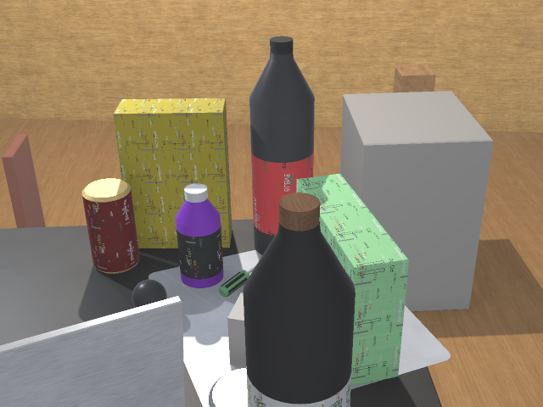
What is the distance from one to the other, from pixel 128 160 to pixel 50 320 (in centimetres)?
24.1

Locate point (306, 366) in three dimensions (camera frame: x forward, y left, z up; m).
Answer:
(0.528, -0.027, -0.124)

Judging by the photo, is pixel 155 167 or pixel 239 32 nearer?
pixel 155 167

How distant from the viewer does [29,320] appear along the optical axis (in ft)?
2.943

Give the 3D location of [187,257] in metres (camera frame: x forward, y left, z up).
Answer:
(0.933, 0.112, -0.072)

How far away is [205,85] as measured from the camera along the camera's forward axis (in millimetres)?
3898

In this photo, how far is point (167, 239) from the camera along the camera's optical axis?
40.83 inches

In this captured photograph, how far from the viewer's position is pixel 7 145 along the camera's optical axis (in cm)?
377.3

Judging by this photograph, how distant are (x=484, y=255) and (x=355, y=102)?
836mm

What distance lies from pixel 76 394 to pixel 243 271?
0.408m

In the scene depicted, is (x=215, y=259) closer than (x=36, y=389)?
No

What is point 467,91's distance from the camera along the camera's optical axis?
3750mm

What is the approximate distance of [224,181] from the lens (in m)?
0.990

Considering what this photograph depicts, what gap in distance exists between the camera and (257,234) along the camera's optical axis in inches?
40.05

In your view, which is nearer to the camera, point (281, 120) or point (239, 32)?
point (281, 120)

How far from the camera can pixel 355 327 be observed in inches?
29.23

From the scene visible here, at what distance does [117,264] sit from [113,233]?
5.0 cm

